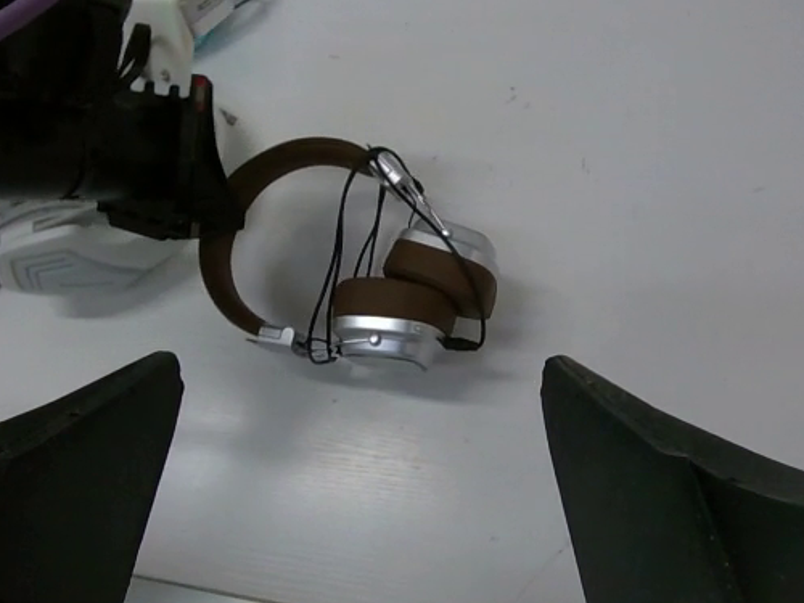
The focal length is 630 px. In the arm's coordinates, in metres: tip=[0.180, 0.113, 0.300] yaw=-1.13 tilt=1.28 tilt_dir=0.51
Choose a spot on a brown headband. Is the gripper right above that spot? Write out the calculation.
Brown headband: pixel (312, 151)
Spot straight below the gripper: (479, 486)
Error right in the image ≈ -0.084 m
Error up in the image ≈ 0.194 m
Image right, in the arm's axes = (cos(yaw), sin(yaw)) = (cos(-1.13), sin(-1.13)) = (0.427, -0.904)
Image up, in the arm's axes = (-sin(yaw), cos(yaw)) = (0.904, 0.427)
Move = error right * image right + error up * image up = -0.084 * (0.427, -0.904) + 0.194 * (0.904, 0.427) = (0.140, 0.159) m
Goal = tip + move = (0.180, 0.113) + (0.140, 0.159) = (0.320, 0.272) m
Length of the move = sqrt(0.140^2 + 0.159^2) = 0.212 m
Lined up (within 0.02 m)? 0.212 >= 0.02, so no
